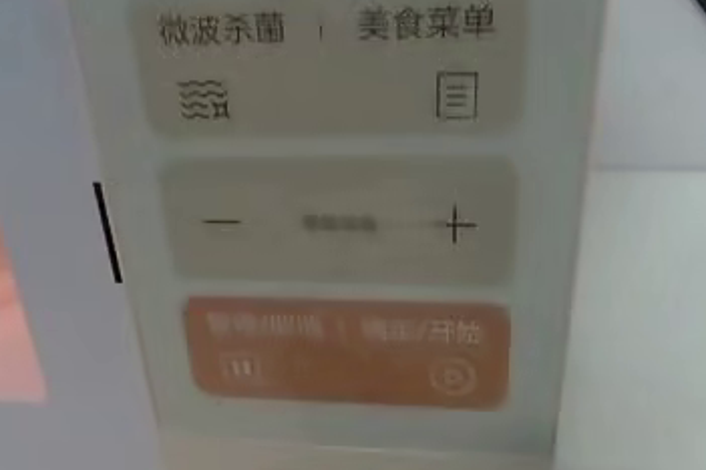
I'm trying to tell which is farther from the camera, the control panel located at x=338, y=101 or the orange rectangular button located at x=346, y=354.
orange rectangular button
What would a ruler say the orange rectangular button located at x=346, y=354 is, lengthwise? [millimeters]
61
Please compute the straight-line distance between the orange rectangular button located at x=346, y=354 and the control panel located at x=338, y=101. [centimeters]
4.9
